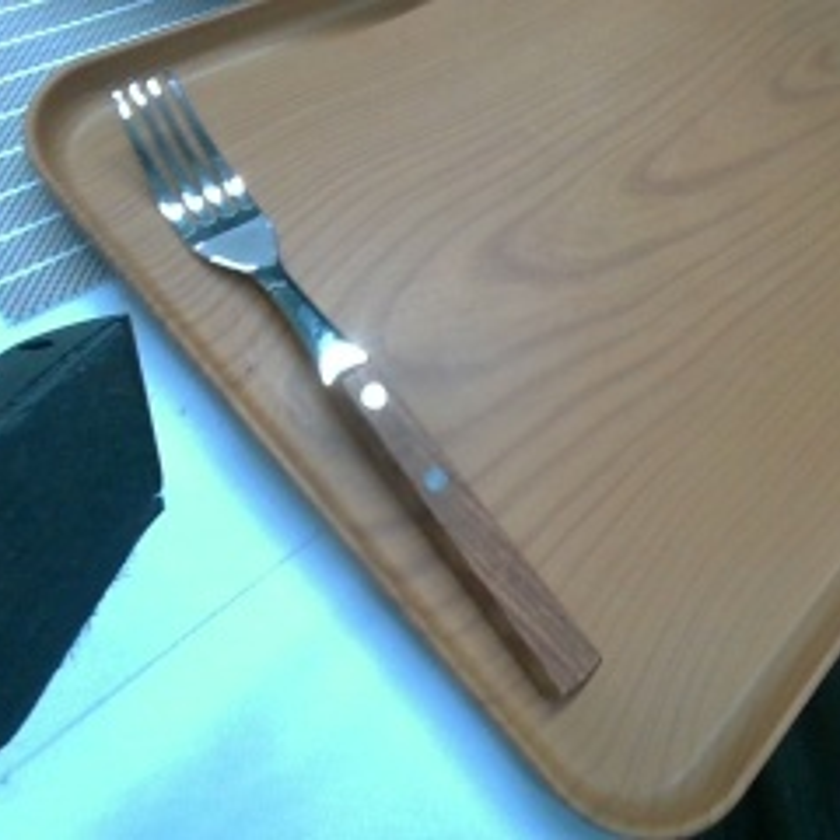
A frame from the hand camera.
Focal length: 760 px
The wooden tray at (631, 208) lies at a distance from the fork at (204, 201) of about 14.2 centimetres.
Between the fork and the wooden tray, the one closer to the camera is the fork.
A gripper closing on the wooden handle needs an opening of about 1.6 centimetres.
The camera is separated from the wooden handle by 19.3 centimetres.
